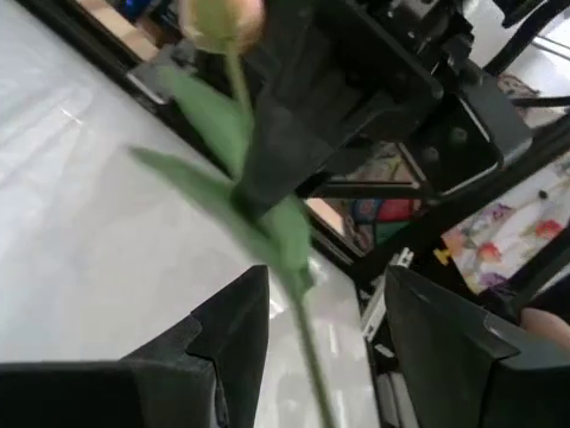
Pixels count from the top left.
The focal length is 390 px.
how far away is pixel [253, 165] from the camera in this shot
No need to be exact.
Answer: About 13 centimeters from the camera.
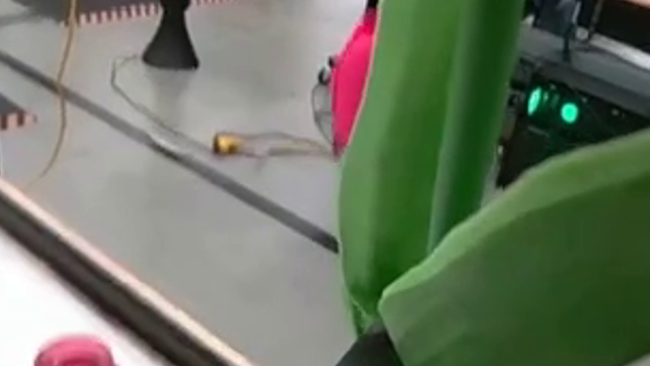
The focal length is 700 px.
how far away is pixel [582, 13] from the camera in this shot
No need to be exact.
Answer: About 281 centimeters from the camera.
